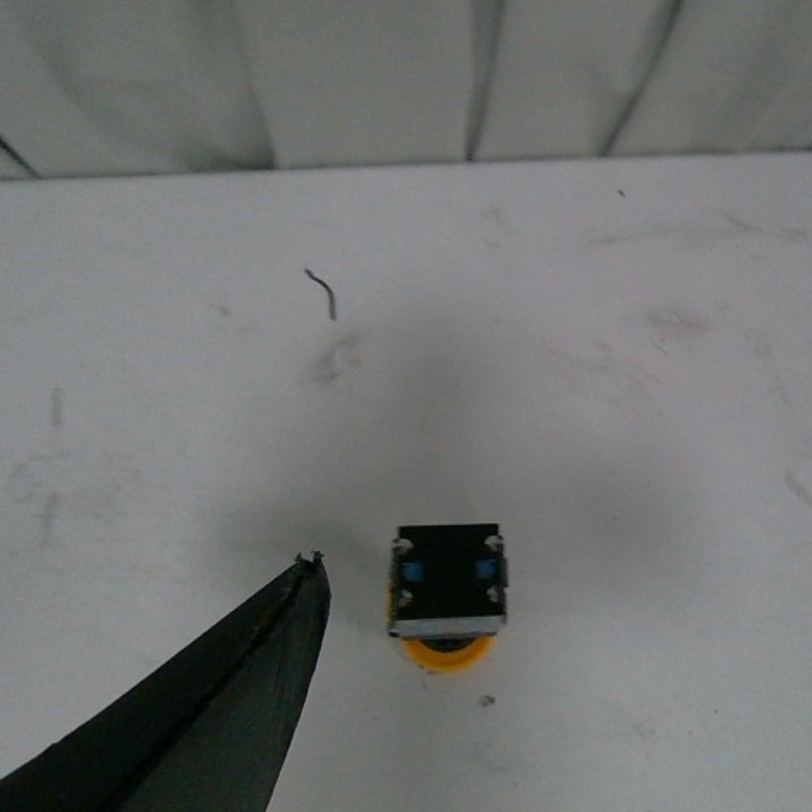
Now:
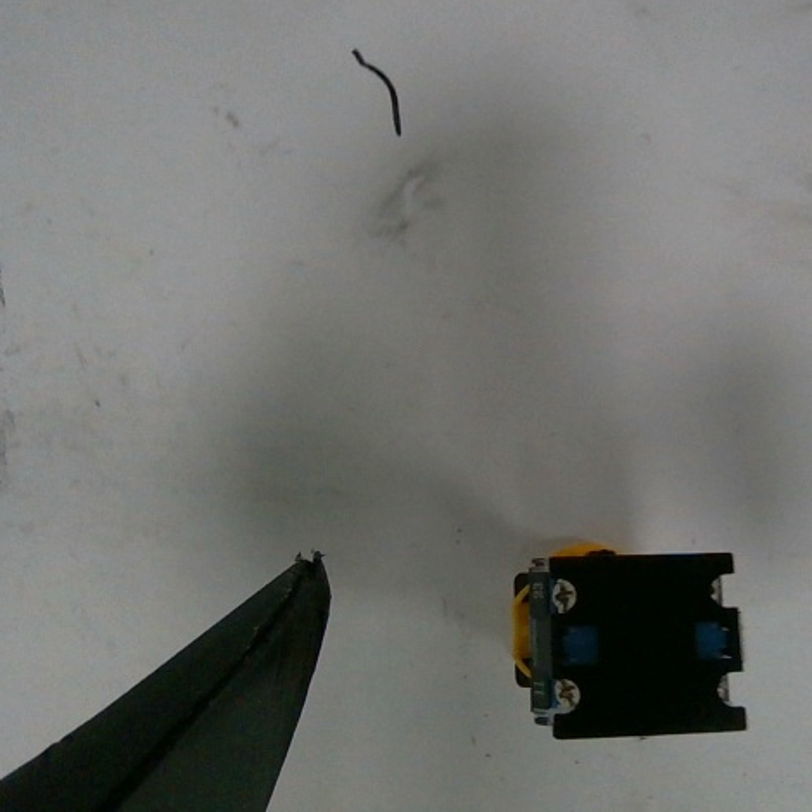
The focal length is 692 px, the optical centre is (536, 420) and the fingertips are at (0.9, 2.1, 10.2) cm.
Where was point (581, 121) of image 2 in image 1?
[454, 311]
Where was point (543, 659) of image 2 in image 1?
[393, 579]
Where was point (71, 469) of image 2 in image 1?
[96, 531]
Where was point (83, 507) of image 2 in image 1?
[102, 555]
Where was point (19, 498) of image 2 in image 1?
[57, 550]
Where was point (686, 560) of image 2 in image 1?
[475, 527]
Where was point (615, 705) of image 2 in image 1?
[432, 601]
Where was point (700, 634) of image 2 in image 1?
[479, 566]
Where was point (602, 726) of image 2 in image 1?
[423, 612]
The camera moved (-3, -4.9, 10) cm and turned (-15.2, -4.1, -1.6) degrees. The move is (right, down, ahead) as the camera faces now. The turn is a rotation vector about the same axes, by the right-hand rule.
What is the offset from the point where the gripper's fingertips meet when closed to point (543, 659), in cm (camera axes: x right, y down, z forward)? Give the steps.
Match in image 1: (393, 579)
Lens distortion: small
With the camera's turn undone = (393, 579) rotated by (15.2, 4.1, 1.6) degrees = (445, 389)
Disparity in y = 389 - 659 = -270 px
Pixels from centre = 389 - 420 = -31 px
Depth = (focal length * move down - pixels from centre * move ahead) / disparity = (692 * (-4.9) - (-31) * 10) / (-270) = (-3390.8 - (-310)) / (-270) = -3080.8 / (-270) = 11.4 cm
Right of the camera = (x - centre x) * depth / focal length = (543 - 536) * 11.4 / 692 = 0.1 cm
Down from the camera = (y - centre y) * depth / focal length = (659 - 420) * 11.4 / 692 = 3.9 cm
Offset = (right, down, depth) - fingertips = (0.1, 3.9, 11.4) - (0.9, 2.1, 10.2) = (-0.8, 1.8, 1.2) cm
If I closed now, would that point be between the fingertips? no
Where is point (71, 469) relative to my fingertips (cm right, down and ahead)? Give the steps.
Match in image 1: (96, 531)
Lens distortion: small
With the camera's turn undone = (96, 531) rotated by (15.2, 4.1, 1.6) degrees = (164, 334)
Disparity in y = 334 - 469 = -135 px
Pixels from centre = 334 - 420 = -86 px
Depth = (focal length * move down - pixels from centre * move ahead) / disparity = (692 * (-4.9) - (-86) * 10) / (-135) = (-3390.8 - (-860)) / (-135) = -2530.8 / (-135) = 18.7 cm
Right of the camera = (x - centre x) * depth / focal length = (71 - 536) * 18.7 / 692 = -12.6 cm
Down from the camera = (y - centre y) * depth / focal length = (469 - 420) * 18.7 / 692 = 1.3 cm
Offset = (right, down, depth) - fingertips = (-12.6, 1.3, 18.7) - (0.9, 2.1, 10.2) = (-13.5, -0.8, 8.5) cm
If I closed now, would that point be between the fingertips? no
